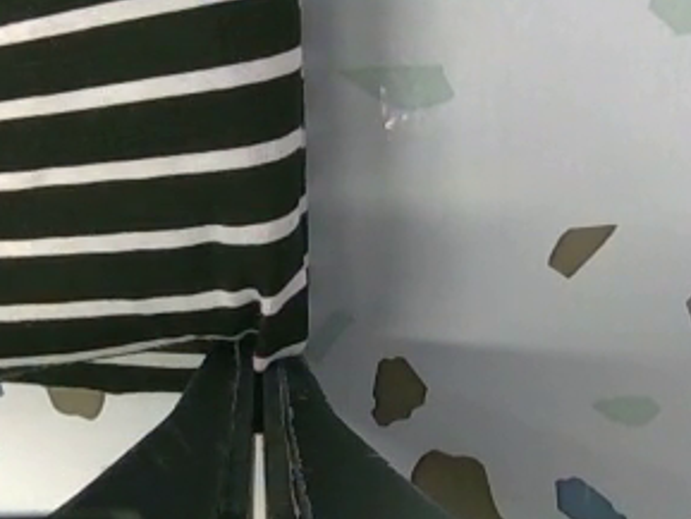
[request] From this vantage point, how far off is the spot at (218,206)?
[1] 0.13 meters
[2] 0.20 meters
[reply] [1]
[request] What's the camera depth reading for the spot at (563,491)?
[1] 0.04 meters
[2] 0.09 meters
[3] 0.15 meters
[4] 0.06 meters
[reply] [3]
[request] What distance is the spot at (350,1) from the camera at?
[1] 0.06 meters
[2] 0.13 meters
[reply] [2]
[request] how far away is the spot at (144,261) from the camera in this shot
[1] 0.13 meters
[2] 0.09 meters
[3] 0.05 meters
[reply] [1]
[request] What's the z-distance of the spot at (656,505) from the camera?
[1] 0.14 meters
[2] 0.06 meters
[3] 0.09 meters
[4] 0.04 meters
[reply] [1]
[request] Guess how far the spot at (429,154) is from the lens.
[1] 0.24 meters
[2] 0.13 meters
[3] 0.07 meters
[reply] [2]
[request] I want to know how far the spot at (429,154) is from the spot at (563,491).
[1] 0.12 meters
[2] 0.06 meters
[reply] [2]
